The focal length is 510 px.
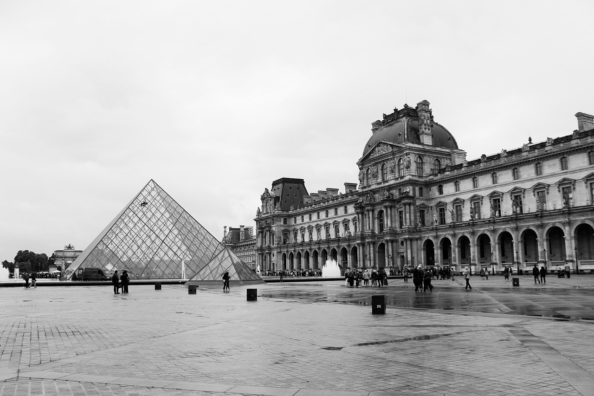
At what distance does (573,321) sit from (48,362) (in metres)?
11.4

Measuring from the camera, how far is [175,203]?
54312 millimetres

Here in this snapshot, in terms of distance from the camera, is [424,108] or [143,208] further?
[424,108]

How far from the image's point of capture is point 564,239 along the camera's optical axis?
2036 inches

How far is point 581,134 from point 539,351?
4798 cm

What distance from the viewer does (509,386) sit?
623 cm

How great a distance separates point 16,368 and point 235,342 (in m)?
3.82

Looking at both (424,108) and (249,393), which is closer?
(249,393)

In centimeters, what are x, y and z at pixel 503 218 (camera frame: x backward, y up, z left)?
(-5584, -229, -2262)

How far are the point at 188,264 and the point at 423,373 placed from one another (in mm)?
44234

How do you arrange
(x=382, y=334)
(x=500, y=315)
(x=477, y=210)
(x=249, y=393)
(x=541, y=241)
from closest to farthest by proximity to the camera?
(x=249, y=393)
(x=382, y=334)
(x=500, y=315)
(x=541, y=241)
(x=477, y=210)

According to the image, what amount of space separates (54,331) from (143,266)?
129 ft

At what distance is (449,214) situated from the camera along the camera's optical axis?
66062mm

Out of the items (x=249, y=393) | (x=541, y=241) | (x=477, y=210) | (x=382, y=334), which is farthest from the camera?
(x=477, y=210)

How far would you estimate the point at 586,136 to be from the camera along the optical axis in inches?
1918

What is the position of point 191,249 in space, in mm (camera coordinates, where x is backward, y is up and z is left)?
(-49750, -4986, 10268)

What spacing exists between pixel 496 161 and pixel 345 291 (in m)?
36.4

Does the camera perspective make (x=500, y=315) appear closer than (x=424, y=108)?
Yes

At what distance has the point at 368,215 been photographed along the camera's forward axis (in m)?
74.6

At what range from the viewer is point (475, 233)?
194 ft

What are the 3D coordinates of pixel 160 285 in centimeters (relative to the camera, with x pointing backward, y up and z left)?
(-3350, -577, 899)

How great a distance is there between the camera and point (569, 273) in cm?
4175

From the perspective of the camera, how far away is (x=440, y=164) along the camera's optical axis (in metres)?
71.2
